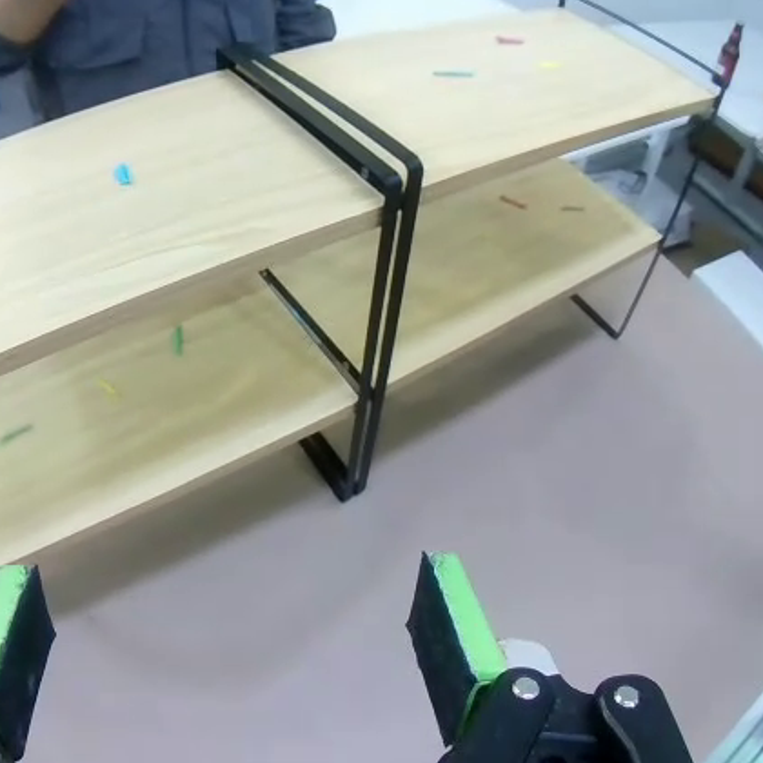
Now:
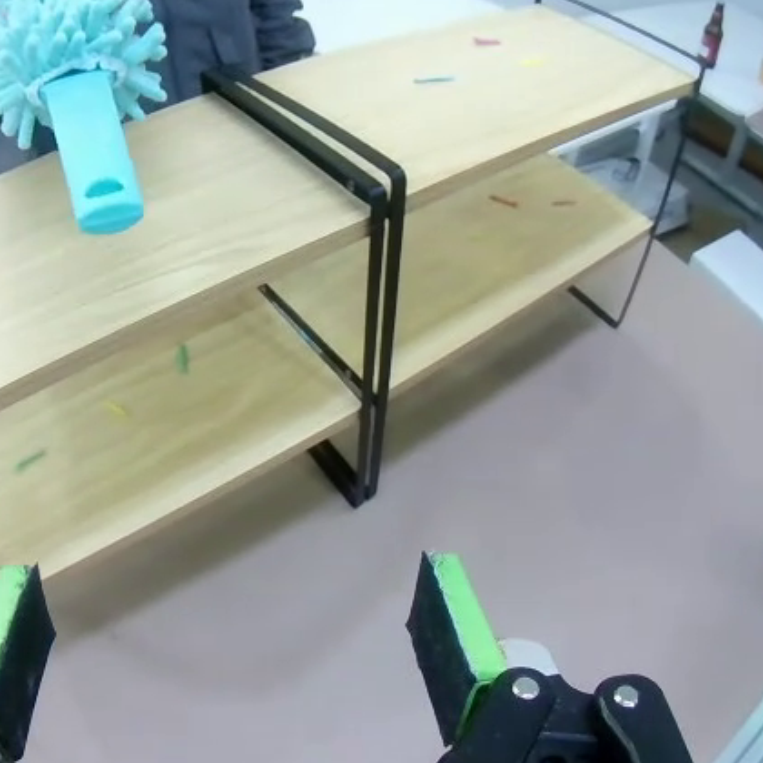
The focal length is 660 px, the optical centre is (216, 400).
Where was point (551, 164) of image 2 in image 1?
[561, 169]
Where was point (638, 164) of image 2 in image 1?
[645, 177]
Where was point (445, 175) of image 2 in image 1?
[461, 170]
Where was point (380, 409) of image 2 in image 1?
[376, 404]
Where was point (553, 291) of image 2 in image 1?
[557, 297]
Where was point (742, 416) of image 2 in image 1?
[736, 437]
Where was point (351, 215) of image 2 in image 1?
[364, 203]
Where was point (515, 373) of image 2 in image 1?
[511, 377]
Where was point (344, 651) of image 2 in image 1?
[323, 647]
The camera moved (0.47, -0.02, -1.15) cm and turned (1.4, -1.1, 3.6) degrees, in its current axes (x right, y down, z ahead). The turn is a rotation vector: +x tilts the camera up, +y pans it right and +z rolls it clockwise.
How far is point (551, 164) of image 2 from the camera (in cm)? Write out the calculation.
In image 1: (561, 169)
Lens distortion: too large to triangulate
Depth ~ 64.8 cm
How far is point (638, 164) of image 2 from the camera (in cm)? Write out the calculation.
In image 1: (645, 177)
Lens distortion: too large to triangulate
Depth ~ 153.1 cm
